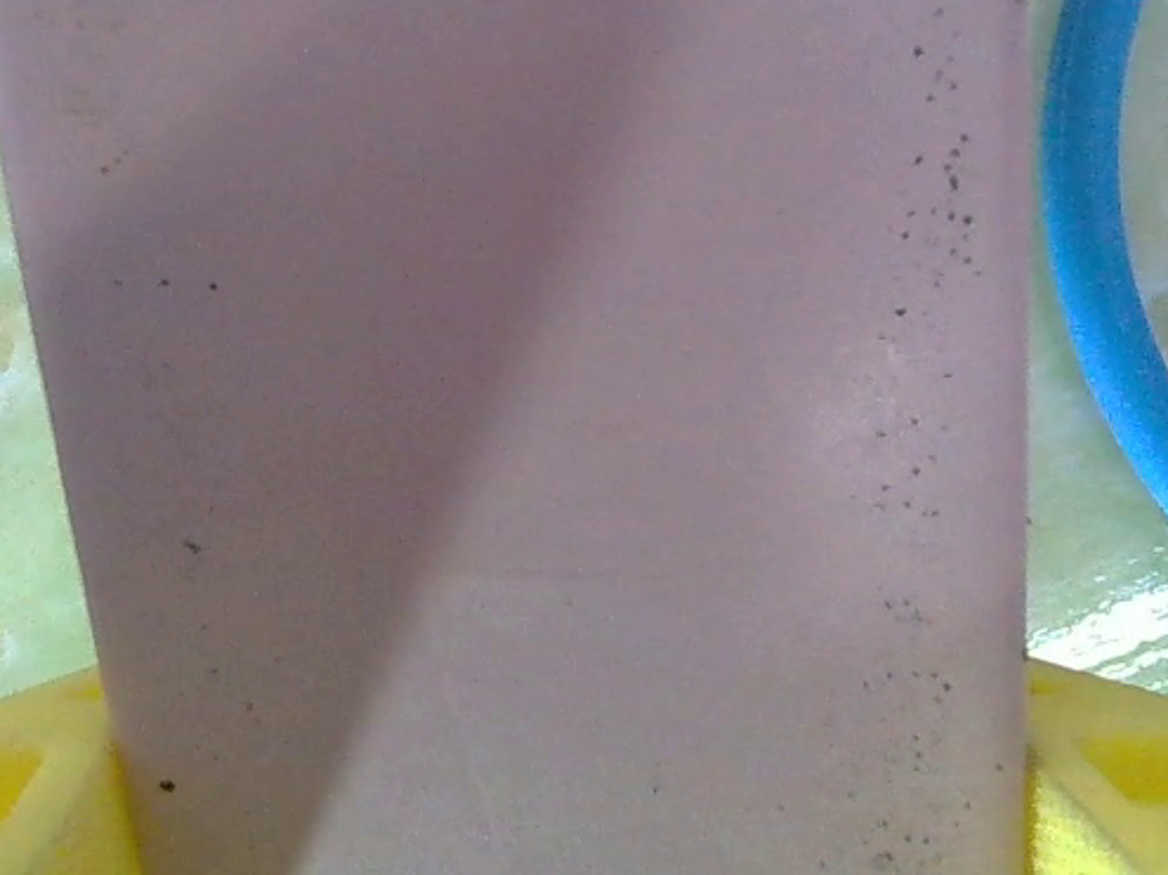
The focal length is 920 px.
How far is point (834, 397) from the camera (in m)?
0.06
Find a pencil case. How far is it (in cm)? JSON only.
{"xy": [501, 352], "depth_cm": 6.1}
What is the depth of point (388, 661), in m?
0.07
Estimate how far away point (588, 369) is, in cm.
6.1
